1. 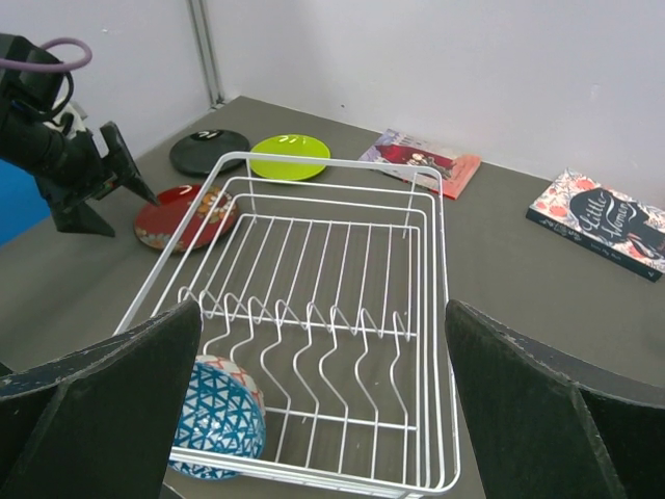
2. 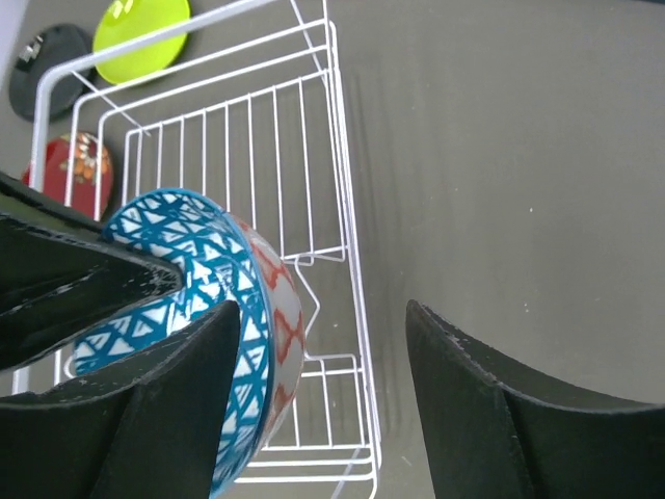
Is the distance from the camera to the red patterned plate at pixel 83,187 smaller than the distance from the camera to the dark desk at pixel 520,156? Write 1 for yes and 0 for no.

0

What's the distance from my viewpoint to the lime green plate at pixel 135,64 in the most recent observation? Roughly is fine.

That's 53 cm.

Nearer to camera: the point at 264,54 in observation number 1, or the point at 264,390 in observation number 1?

The point at 264,390 in observation number 1, I think.

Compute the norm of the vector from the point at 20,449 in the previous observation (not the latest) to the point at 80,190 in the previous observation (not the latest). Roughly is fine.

I get 51 cm.

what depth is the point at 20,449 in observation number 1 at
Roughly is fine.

6 cm or so.

